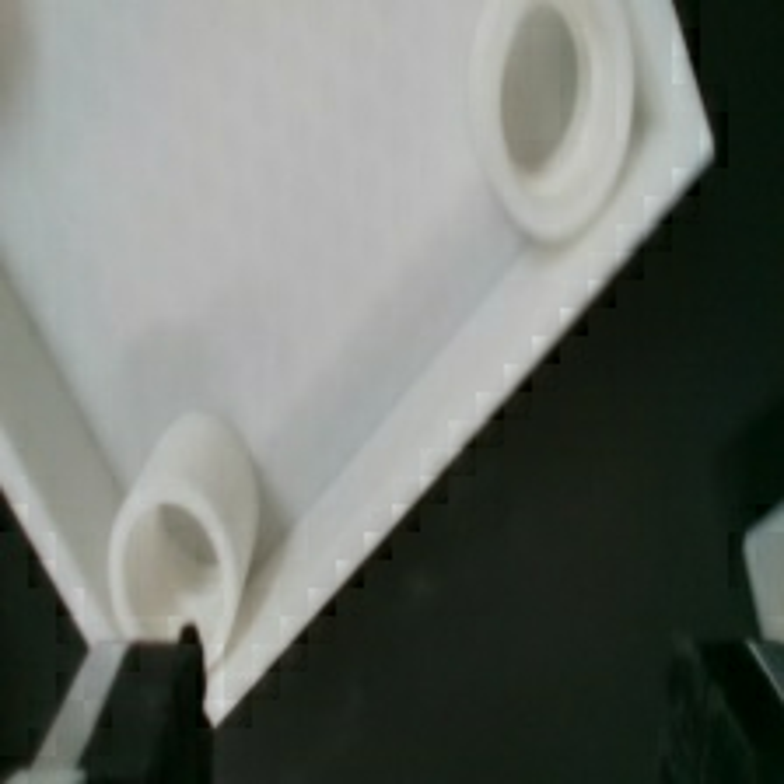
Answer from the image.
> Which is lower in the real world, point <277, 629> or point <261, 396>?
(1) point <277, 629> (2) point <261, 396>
2
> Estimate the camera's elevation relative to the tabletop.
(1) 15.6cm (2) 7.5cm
1
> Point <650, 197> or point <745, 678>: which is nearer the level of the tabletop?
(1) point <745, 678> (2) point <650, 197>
2
